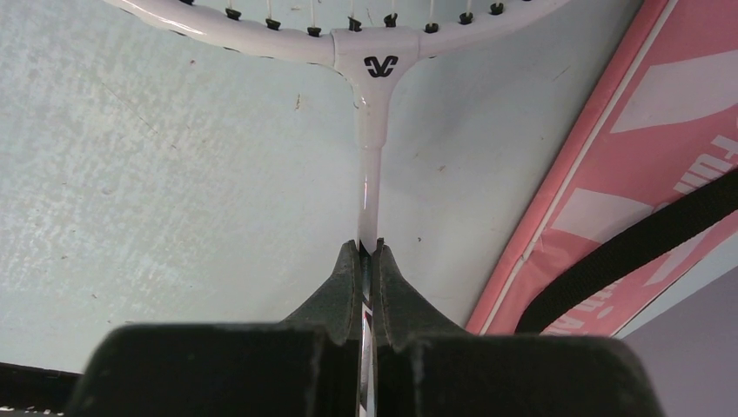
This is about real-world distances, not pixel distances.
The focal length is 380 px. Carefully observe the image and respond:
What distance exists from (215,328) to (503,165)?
0.18 meters

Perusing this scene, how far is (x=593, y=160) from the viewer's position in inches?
7.00

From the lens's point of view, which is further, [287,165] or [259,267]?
[259,267]

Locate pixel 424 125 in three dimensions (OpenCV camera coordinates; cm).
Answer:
(2.3, -3.7, 16.6)

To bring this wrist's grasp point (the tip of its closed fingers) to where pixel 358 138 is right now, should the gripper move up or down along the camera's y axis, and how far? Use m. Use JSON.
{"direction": "up", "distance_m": 0.037}

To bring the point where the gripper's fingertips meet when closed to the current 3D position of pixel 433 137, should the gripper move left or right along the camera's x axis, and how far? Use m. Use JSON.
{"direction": "right", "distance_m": 0.030}

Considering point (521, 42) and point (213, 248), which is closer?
point (521, 42)

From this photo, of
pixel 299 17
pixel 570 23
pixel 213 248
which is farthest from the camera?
pixel 213 248

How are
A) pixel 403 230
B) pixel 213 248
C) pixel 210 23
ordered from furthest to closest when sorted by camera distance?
pixel 403 230 > pixel 213 248 > pixel 210 23

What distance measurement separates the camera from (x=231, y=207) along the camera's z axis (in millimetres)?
170

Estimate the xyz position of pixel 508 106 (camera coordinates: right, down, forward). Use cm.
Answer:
(6.2, -4.7, 17.0)

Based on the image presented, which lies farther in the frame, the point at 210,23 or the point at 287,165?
the point at 287,165

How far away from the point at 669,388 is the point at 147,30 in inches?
19.51

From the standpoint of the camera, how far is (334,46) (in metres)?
0.09

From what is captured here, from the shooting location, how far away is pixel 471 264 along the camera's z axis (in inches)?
9.21

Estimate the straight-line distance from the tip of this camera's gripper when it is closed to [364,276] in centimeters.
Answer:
3.6

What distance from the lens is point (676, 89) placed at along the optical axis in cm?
15.7

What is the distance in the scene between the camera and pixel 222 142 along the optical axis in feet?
0.49

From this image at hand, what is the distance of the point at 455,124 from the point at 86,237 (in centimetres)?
17.1

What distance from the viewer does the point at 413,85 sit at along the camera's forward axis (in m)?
0.15

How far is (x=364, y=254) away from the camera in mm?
128

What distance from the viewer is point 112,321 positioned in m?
0.20

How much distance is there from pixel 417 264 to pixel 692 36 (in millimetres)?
161

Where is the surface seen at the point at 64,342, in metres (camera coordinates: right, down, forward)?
(-0.166, 0.072, 0.200)

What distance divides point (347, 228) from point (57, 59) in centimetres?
13.0

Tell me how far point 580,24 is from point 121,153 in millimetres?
191

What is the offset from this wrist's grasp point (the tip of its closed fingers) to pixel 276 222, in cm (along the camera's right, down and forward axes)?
(-4.5, -1.0, 3.2)
